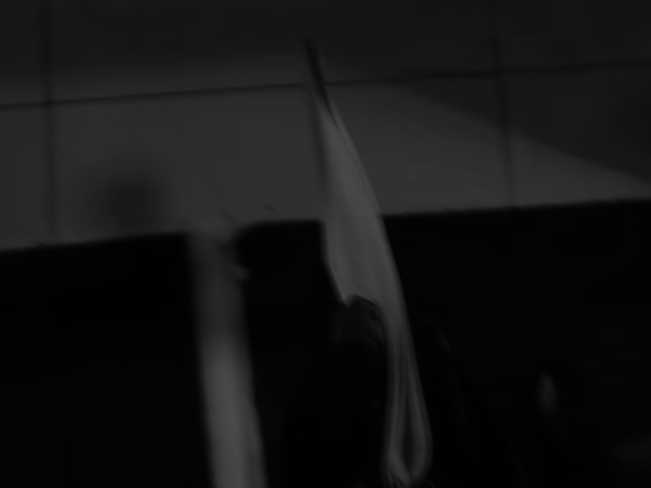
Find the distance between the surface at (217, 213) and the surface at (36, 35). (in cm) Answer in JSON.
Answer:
{"result_cm": 37.2}
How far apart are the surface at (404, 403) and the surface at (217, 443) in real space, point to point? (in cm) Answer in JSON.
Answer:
{"result_cm": 65.0}
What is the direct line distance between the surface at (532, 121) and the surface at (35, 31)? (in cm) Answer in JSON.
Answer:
{"result_cm": 69.2}
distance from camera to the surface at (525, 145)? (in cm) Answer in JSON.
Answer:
{"result_cm": 73.8}
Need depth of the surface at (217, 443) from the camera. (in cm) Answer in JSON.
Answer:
{"result_cm": 67.5}
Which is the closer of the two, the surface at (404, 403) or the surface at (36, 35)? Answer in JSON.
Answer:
{"result": "surface at (404, 403)"}
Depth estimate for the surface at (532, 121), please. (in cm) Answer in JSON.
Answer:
{"result_cm": 74.6}
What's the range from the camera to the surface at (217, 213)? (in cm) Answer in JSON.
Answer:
{"result_cm": 71.1}
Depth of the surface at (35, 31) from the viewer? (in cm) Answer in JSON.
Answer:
{"result_cm": 77.5}
